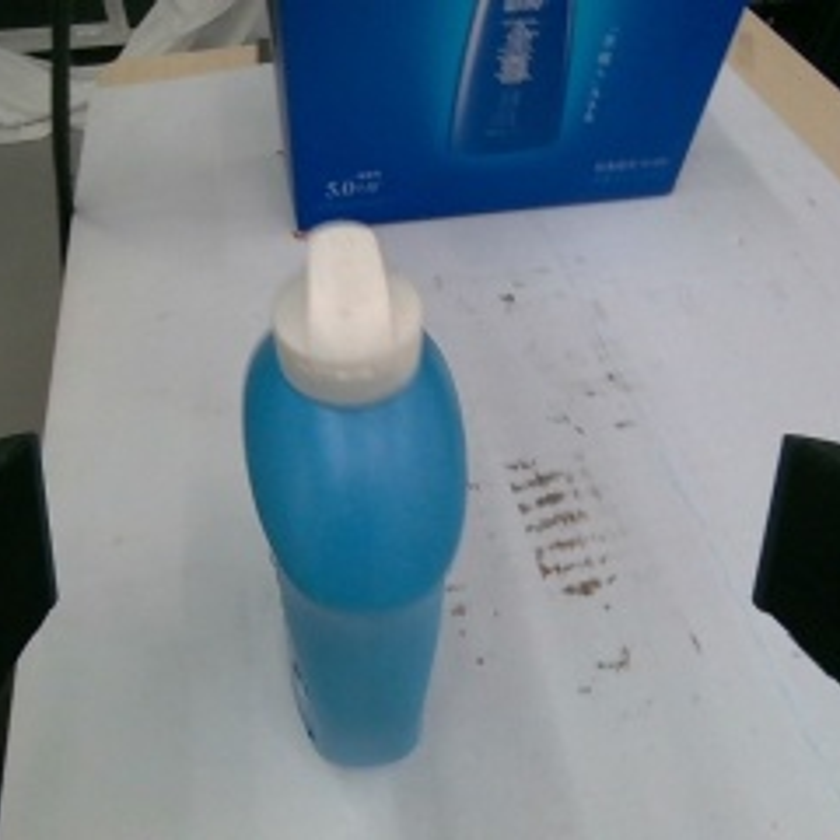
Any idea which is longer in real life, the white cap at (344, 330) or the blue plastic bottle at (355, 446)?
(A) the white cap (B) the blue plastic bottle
(B) the blue plastic bottle
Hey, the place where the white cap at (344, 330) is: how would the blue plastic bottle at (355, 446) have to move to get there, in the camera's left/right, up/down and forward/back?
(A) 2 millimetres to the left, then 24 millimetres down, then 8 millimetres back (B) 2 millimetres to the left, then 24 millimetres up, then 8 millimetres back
(B) 2 millimetres to the left, then 24 millimetres up, then 8 millimetres back
